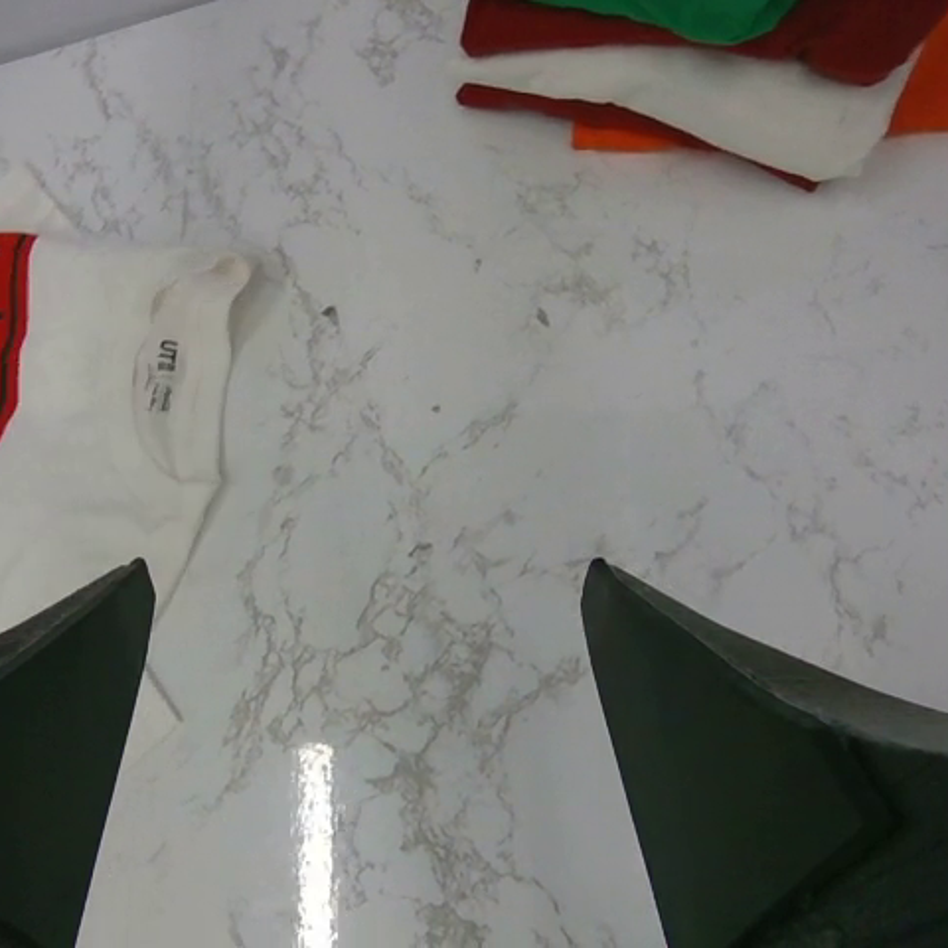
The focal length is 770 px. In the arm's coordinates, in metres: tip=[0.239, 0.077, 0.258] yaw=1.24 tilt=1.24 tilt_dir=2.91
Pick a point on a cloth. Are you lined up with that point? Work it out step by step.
Cloth: at (862, 40)
Where the gripper would land if lowered straight down: (520, 692)
Gap right in the picture: about 0.184 m
Gap up in the picture: about 0.270 m
Picture right, in the arm's axes = (cos(yaw), sin(yaw)) = (cos(1.24), sin(1.24)) = (0.325, 0.946)
Picture up, in the arm's axes = (-sin(yaw), cos(yaw)) = (-0.946, 0.325)
Move = gap right * picture right + gap up * picture up = 0.184 * (0.325, 0.946) + 0.270 * (-0.946, 0.325) = (-0.196, 0.262) m
Goal = tip + move = (0.239, 0.077) + (-0.196, 0.262) = (0.043, 0.339) m
Length of the move = sqrt((-0.196)^2 + 0.262^2) = 0.327 m
Lined up (within 0.02 m)? 0.327 >= 0.02, so no
